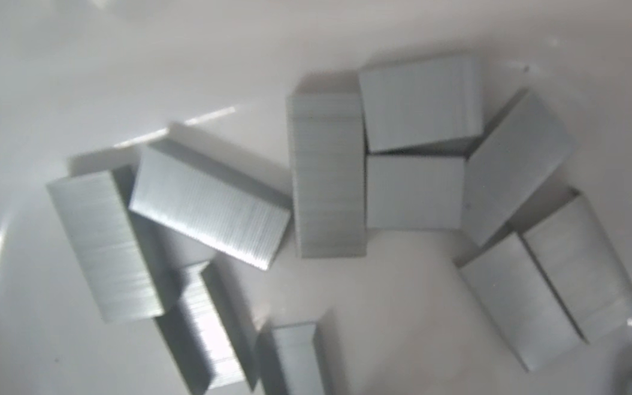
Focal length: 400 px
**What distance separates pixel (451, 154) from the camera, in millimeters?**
68 millimeters

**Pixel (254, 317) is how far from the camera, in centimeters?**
8.5 centimeters

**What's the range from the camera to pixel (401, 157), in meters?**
0.068 meters

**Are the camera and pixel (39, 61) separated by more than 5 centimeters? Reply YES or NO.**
YES

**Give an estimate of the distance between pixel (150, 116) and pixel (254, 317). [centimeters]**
4.1 centimeters

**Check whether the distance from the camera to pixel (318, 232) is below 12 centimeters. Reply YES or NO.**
YES

